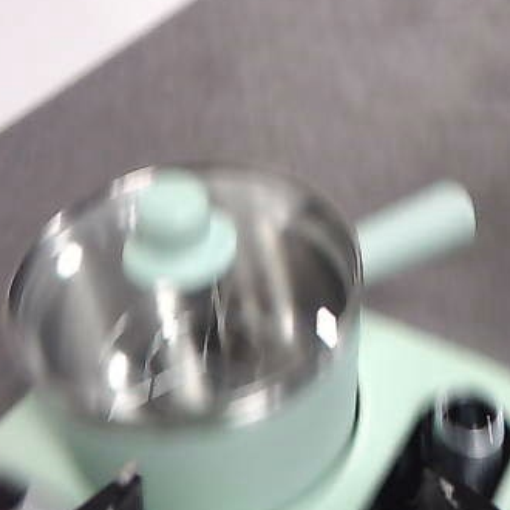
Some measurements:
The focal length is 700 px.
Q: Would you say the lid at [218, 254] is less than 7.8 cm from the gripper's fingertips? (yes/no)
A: no
